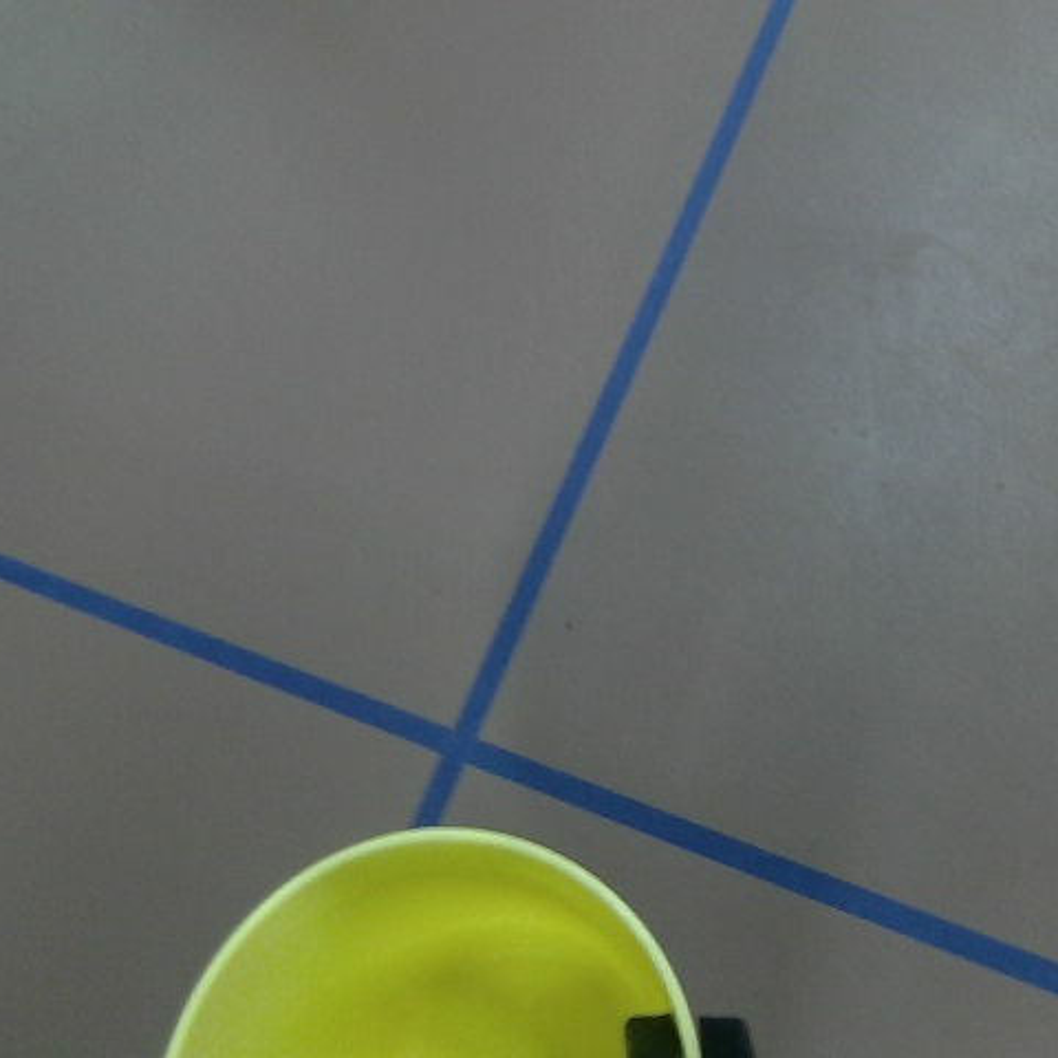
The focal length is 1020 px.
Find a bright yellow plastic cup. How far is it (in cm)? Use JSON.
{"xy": [446, 942], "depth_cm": 20.1}
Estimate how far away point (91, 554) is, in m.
0.393
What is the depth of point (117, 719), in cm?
37.6
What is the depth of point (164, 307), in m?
0.419
